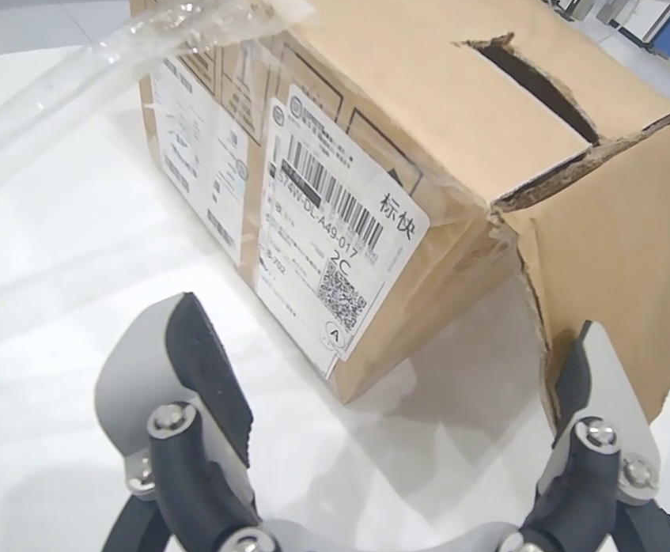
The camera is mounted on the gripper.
> Would the cardboard box at pixel (424, 126) be more than 6 centimetres from the camera in this shot? Return a boolean.
True
> Say the depth of the surface at (565, 146). Give it in centimeters.
I'd say 13.0 centimetres.
> Tell me how far into the scene the surface at (300, 490) sits, measured from the camera. Give it in centimeters.
I'd estimate 19.3 centimetres.
> How distant is the cardboard box at pixel (424, 126) from the surface at (323, 193)? Give it in centimeters.
Approximately 5.0 centimetres.
> How far is the surface at (611, 107) from where the picture was taken? Give it in centimeters.
22.3 centimetres or so.
> distance from camera to the surface at (418, 164)? Give it in centimeters.
11.4 centimetres, roughly.
> What distance is the surface at (520, 188) from the camera at? Give it in centimeters.
It's roughly 11.1 centimetres from the lens.
